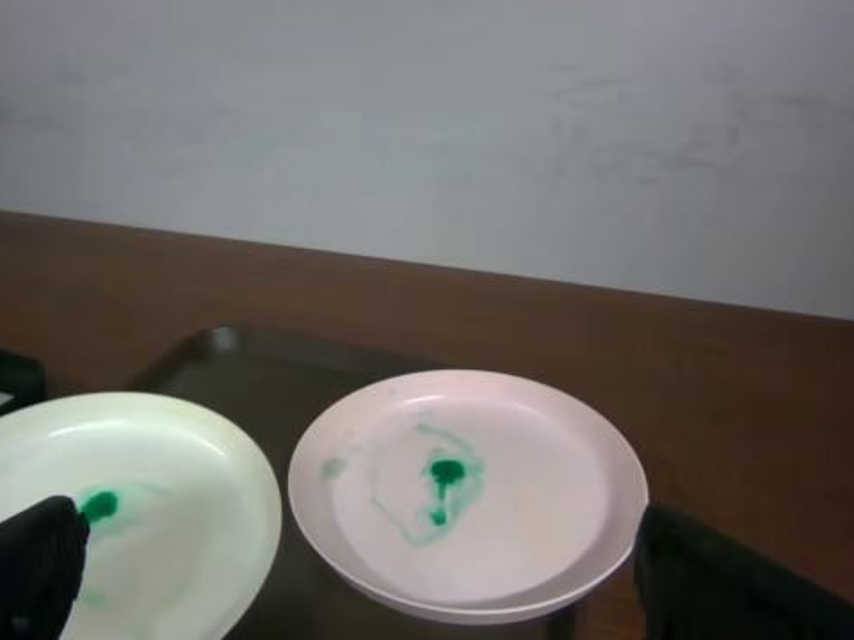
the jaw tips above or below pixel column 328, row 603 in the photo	above
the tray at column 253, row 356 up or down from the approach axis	down
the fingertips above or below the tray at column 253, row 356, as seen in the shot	below
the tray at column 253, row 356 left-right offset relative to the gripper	left by 8.5 centimetres
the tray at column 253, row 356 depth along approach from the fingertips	33.7 centimetres
